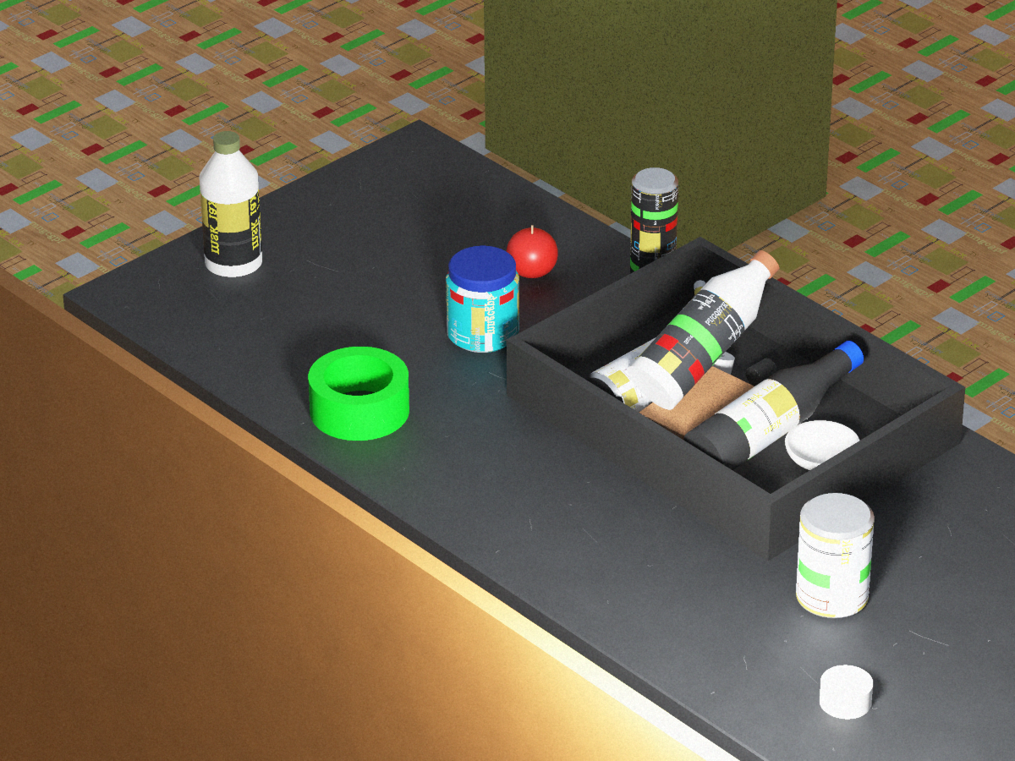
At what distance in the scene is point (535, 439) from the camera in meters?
3.84

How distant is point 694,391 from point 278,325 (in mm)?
502

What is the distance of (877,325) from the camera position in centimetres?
564.8

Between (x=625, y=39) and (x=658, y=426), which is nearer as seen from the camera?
(x=658, y=426)

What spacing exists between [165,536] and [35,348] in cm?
23.7

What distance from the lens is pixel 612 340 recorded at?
3.98m

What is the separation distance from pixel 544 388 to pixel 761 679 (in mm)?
488

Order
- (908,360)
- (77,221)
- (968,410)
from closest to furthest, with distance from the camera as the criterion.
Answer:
1. (908,360)
2. (968,410)
3. (77,221)

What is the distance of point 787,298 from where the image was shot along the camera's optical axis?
3.94m

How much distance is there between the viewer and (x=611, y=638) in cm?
356.9

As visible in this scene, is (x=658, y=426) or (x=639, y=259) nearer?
(x=658, y=426)

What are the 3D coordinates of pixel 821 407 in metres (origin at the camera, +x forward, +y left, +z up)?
(3.881, -0.345, -0.030)

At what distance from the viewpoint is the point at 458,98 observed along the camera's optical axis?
622.1 cm

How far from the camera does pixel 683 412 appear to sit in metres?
3.81

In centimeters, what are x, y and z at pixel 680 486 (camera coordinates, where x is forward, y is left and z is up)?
(373.2, -18.2, -11.2)

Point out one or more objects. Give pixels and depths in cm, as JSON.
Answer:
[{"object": "cylinder", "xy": [760, 371], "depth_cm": 390.1}, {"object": "bottle", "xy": [771, 407], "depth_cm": 374.4}]

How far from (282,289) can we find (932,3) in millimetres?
2685

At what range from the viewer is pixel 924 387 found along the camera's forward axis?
12.540 ft
